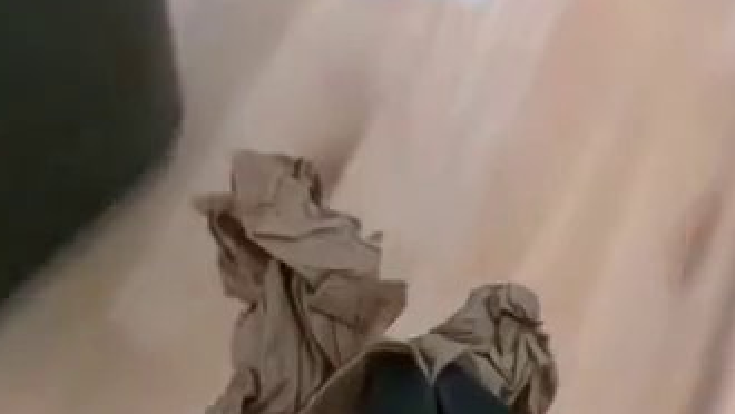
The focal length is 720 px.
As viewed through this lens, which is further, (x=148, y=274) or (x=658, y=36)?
(x=658, y=36)

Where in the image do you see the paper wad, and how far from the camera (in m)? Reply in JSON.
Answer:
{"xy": [299, 352], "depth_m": 0.122}

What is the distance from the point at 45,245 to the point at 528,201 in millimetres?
155

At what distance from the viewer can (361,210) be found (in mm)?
241

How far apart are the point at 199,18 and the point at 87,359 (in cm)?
13.9

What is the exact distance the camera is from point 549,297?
22.5cm

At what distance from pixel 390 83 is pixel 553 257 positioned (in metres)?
0.088

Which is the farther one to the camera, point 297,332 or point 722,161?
point 722,161

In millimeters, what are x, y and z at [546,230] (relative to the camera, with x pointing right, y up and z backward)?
(59, -8, -237)

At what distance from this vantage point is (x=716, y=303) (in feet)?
0.734

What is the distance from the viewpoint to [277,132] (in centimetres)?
25.8

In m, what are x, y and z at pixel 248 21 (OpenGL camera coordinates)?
(-0.046, 0.071, -0.286)

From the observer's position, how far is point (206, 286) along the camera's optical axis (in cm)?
22.7

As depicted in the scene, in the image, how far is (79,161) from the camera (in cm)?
20.4

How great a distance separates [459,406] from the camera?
0.286 ft

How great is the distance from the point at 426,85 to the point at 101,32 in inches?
4.91

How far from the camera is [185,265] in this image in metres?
0.231

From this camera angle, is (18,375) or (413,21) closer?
(18,375)
